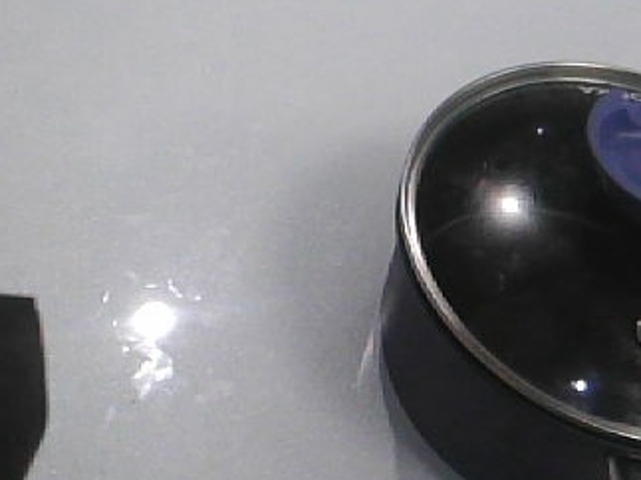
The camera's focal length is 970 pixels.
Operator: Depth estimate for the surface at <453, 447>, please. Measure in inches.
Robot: 15.1
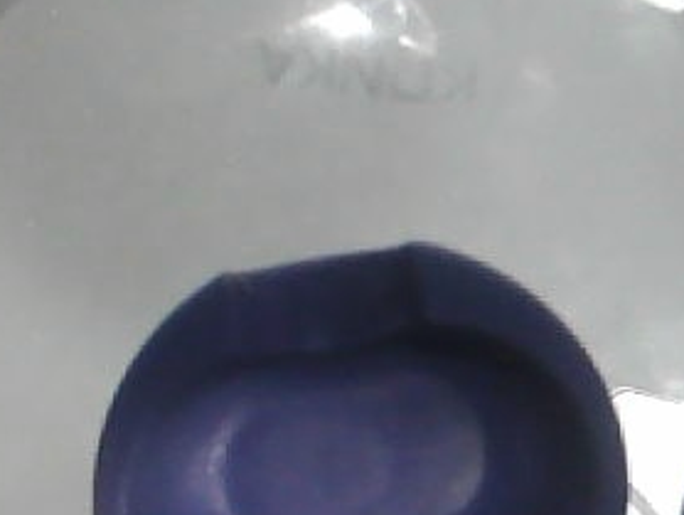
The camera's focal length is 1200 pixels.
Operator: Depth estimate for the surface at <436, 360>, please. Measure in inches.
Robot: 5.5
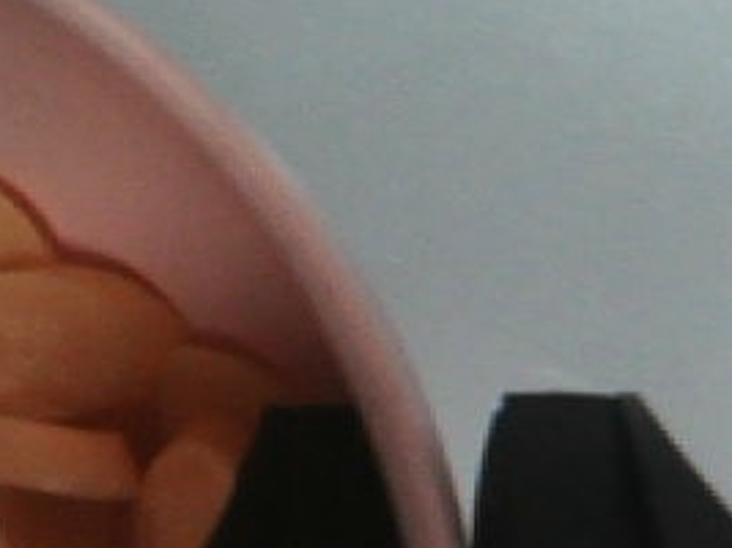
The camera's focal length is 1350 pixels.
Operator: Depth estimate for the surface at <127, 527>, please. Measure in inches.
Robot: 6.2
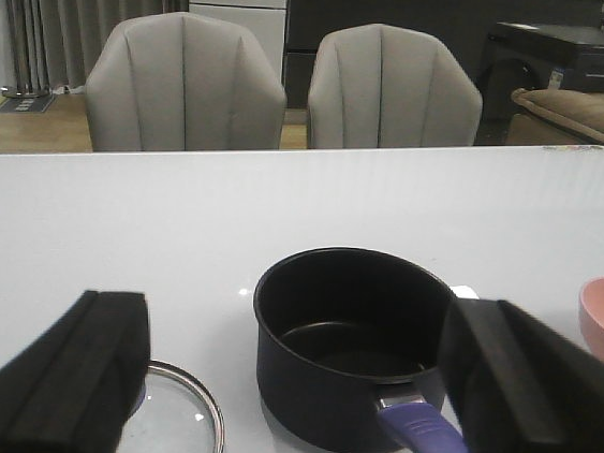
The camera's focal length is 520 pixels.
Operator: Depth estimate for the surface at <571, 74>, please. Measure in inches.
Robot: 75.7
